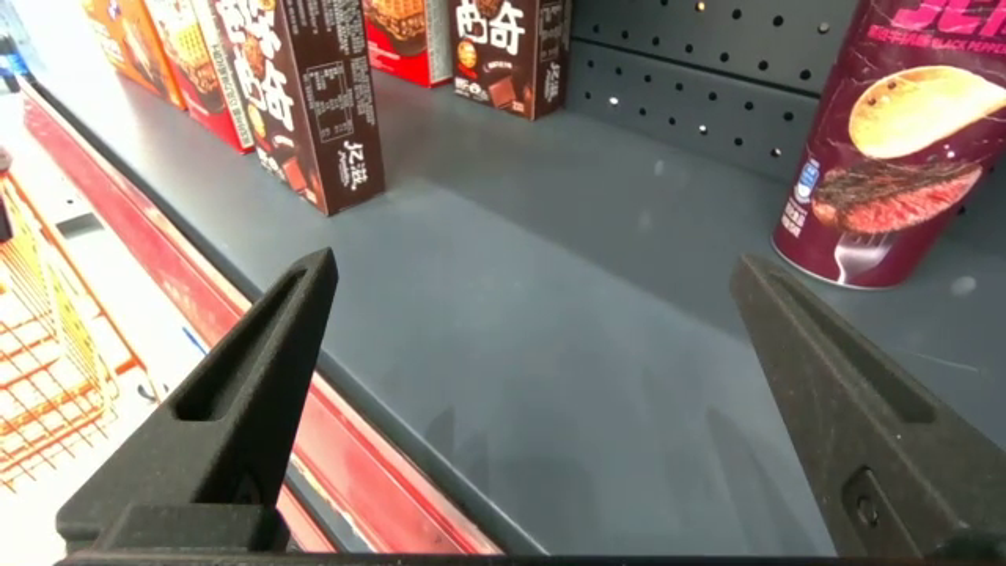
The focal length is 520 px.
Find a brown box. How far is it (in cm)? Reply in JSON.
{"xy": [508, 32], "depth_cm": 41.7}
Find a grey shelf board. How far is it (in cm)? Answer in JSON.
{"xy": [539, 352], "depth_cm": 25.1}
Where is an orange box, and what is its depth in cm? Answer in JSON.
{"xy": [137, 36], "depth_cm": 45.0}
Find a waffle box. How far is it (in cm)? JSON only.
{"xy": [396, 36], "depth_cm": 48.4}
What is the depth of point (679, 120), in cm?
40.6
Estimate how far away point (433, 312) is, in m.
0.27
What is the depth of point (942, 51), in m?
0.21
